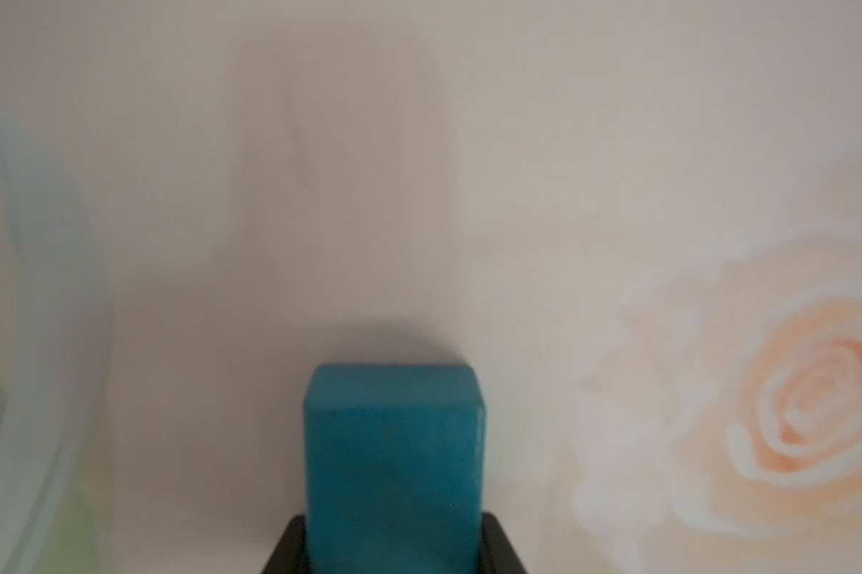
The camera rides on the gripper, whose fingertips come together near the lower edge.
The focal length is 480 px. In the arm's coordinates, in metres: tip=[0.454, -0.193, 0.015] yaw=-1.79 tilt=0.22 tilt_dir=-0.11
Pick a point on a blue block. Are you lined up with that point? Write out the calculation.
Blue block: at (394, 420)
Spot straight below the gripper: (398, 544)
Gap right in the image ~ 0.000 m
Gap up in the image ~ 0.032 m
Image right, in the arm's axes = (cos(yaw), sin(yaw)) = (cos(-1.79), sin(-1.79)) = (-0.217, -0.976)
Image up, in the arm's axes = (-sin(yaw), cos(yaw)) = (0.976, -0.217)
Move = gap right * image right + gap up * image up = 0.000 * (-0.217, -0.976) + 0.032 * (0.976, -0.217) = (0.031, -0.007) m
Target = tip + move = (0.454, -0.193) + (0.031, -0.007) = (0.485, -0.200) m
Length of the move = sqrt(0.031**2 + (-0.007)**2) = 0.032 m
Lined up (within 0.02 m)? 0.032 >= 0.02, so no
